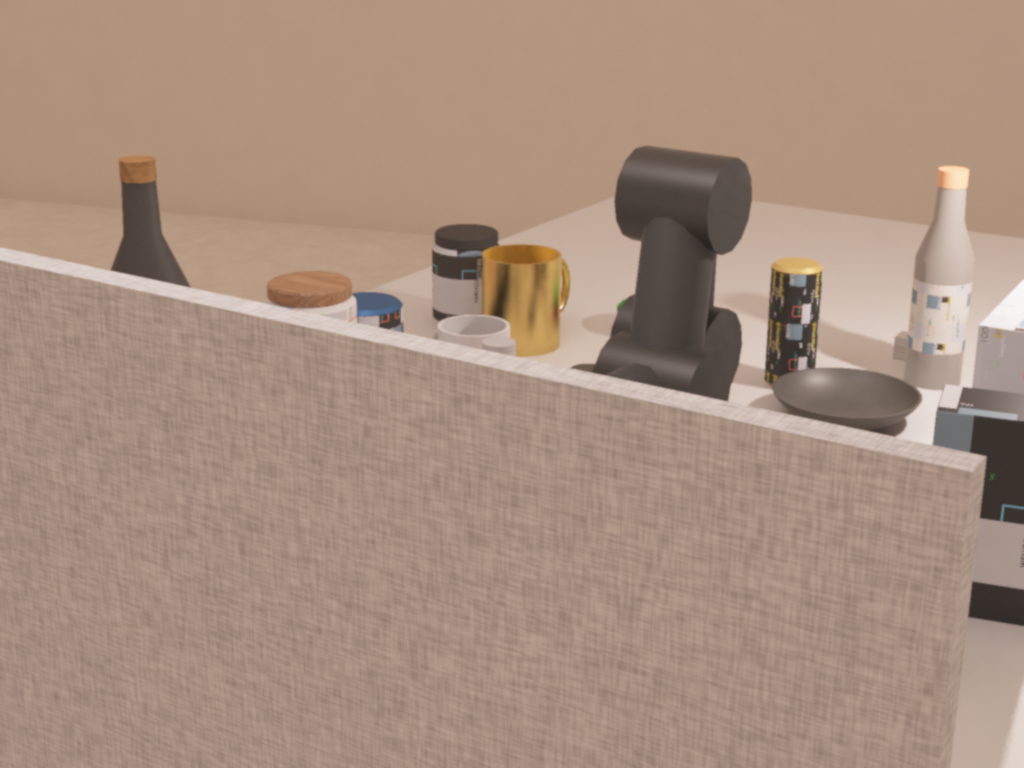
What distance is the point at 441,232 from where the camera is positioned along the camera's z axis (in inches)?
72.71

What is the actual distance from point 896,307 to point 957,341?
0.303 meters

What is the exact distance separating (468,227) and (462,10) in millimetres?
3047

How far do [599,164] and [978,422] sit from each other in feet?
12.199

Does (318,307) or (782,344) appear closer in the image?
(318,307)

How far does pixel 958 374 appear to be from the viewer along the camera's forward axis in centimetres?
166.8

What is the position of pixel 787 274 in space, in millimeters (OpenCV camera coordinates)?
(283, -113, 1616)

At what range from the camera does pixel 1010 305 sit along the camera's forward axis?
1.413 meters

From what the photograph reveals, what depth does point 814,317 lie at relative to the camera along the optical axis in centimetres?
163.5

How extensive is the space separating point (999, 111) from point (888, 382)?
3036mm

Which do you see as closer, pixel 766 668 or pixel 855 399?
pixel 766 668

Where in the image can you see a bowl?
(847, 396)

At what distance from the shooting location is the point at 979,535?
1.165m

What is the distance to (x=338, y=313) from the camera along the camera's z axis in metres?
1.470

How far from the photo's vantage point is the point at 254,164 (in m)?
5.144

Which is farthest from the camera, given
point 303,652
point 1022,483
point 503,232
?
point 503,232

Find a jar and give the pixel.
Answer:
(459, 268)

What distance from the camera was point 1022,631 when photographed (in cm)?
116.9

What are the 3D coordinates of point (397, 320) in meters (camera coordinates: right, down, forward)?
(-0.114, -0.063, 1.569)
